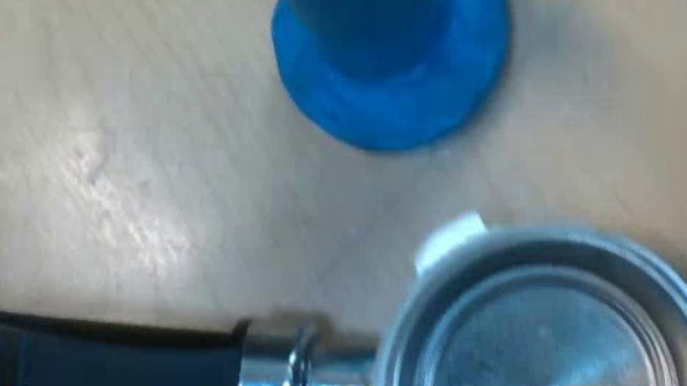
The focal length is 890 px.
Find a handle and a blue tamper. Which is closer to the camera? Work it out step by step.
Handle: at (38, 370), depth ≈ 18.0 cm
Blue tamper: at (391, 27), depth ≈ 16.0 cm
Compare the depths: 16.0 < 18.0
Closer: blue tamper
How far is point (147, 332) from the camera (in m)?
0.182
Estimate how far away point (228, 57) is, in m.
0.206
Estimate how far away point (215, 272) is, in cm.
20.4
